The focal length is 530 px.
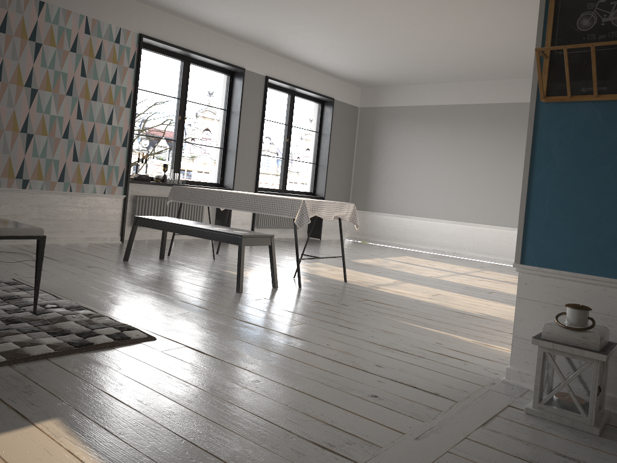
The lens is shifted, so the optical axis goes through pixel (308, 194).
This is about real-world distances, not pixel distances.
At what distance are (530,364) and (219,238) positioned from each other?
268 centimetres

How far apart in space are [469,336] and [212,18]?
5273mm

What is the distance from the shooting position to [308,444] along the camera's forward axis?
5.94 feet

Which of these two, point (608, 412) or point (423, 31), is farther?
point (423, 31)

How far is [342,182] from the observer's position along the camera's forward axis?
33.8 feet

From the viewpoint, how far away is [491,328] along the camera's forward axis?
12.5 ft

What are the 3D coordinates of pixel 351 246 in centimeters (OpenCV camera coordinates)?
(73, 88, 908)

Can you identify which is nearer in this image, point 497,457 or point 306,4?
point 497,457

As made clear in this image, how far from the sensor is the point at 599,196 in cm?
246

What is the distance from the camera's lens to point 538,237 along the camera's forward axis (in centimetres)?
262

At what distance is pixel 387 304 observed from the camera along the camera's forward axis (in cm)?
436

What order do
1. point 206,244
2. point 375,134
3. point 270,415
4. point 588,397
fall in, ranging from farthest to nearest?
point 375,134, point 206,244, point 588,397, point 270,415

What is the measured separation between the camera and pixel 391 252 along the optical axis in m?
8.70

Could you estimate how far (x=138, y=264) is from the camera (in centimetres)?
513

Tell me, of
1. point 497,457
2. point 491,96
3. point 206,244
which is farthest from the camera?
point 491,96

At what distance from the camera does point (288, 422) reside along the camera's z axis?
6.43 feet

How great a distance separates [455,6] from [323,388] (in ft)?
15.5

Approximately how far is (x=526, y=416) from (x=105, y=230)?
547cm

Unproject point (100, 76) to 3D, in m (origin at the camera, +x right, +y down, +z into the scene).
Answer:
(-2.46, -1.40, 6.31)

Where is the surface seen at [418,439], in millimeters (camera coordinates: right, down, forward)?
(396, 881, 1921)

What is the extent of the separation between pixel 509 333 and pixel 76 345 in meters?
2.79

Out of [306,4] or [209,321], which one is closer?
[209,321]

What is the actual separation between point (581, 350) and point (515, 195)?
6825 millimetres
